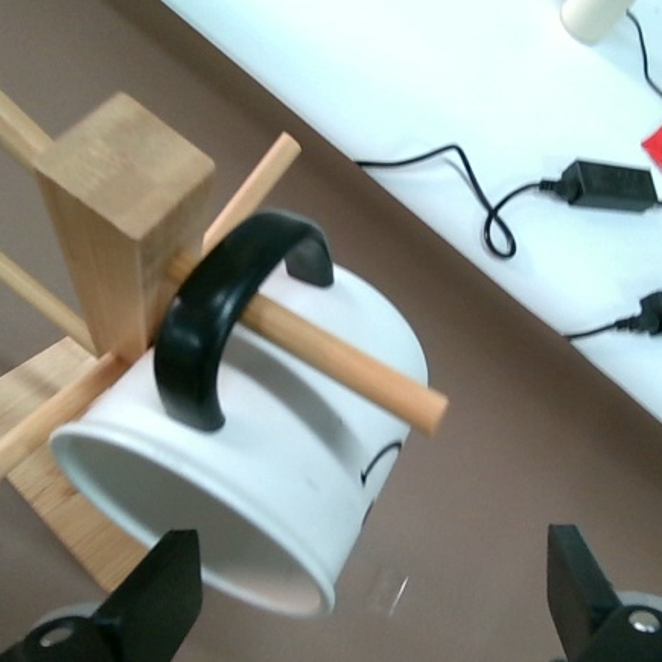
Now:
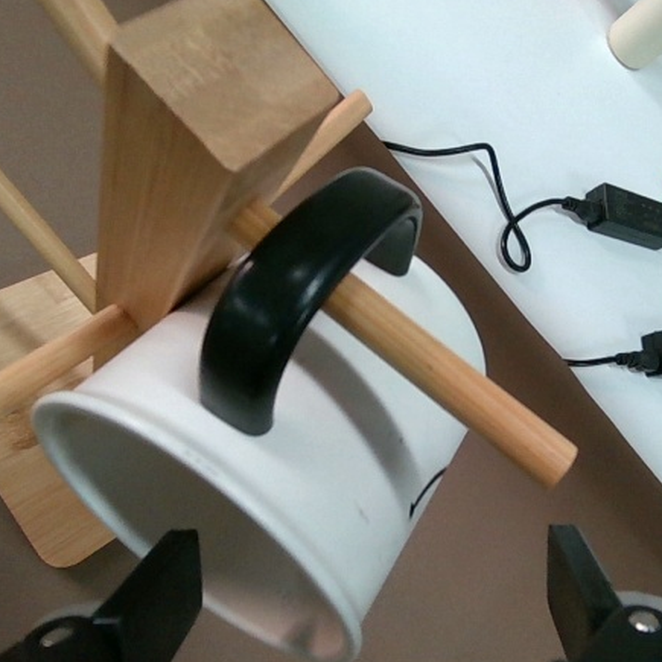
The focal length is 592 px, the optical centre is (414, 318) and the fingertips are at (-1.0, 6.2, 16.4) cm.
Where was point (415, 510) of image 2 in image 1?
[369, 479]
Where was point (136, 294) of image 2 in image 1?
[120, 341]
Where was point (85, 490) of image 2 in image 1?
[109, 508]
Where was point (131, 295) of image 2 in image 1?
[118, 343]
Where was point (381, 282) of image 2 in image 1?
[308, 295]
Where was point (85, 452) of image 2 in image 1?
[98, 473]
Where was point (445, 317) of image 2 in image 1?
[372, 315]
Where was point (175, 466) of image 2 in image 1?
[153, 467]
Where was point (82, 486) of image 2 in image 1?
[107, 505]
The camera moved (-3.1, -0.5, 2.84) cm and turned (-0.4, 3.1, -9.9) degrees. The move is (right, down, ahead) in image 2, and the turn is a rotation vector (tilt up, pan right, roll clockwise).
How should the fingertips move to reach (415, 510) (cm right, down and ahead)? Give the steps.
Same point in image 1: (369, 479)
Lens distortion: small
Corrected for the turn = (369, 479) rotated by (0.4, -3.1, 9.9) degrees = (310, 463)
Disparity in x = 310 - 415 = -105 px
Pixels from centre = 310 - 414 = -104 px
Depth = (focal length * move right - pixels from centre * move ahead) / disparity = (592 * (-3.1) - (-104) * 2.84) / (-105) = (-1835.2 - (-295.36)) / (-105) = -1539.84 / (-105) = 14.7 cm
Right of the camera = (x - centre x) * depth / focal length = (415 - 414) * 14.7 / 592 = 0.0 cm
Down from the camera = (y - centre y) * depth / focal length = (510 - 318) * 14.7 / 592 = 4.8 cm
Offset = (right, down, depth) - fingertips = (0.0, 4.8, 14.7) - (-1.0, 6.2, 16.4) = (1.0, -1.4, -1.7) cm
Between the fingers? maybe
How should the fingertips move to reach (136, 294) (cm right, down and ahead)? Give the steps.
Same point in image 1: (120, 341)
Lens distortion: small
Corrected for the turn = (120, 341) rotated by (0.4, -3.1, 9.9) degrees = (80, 282)
Disparity in x = 80 - 136 = -56 px
Pixels from centre = 80 - 414 = -334 px
Depth = (focal length * move right - pixels from centre * move ahead) / disparity = (592 * (-3.1) - (-334) * 2.84) / (-56) = (-1835.2 - (-948.56)) / (-56) = -886.64 / (-56) = 15.8 cm
Right of the camera = (x - centre x) * depth / focal length = (136 - 414) * 15.8 / 592 = -7.4 cm
Down from the camera = (y - centre y) * depth / focal length = (294 - 318) * 15.8 / 592 = -0.6 cm
Offset = (right, down, depth) - fingertips = (-7.4, -0.6, 15.8) - (-1.0, 6.2, 16.4) = (-6.4, -6.8, -0.6) cm
Between the fingers? no
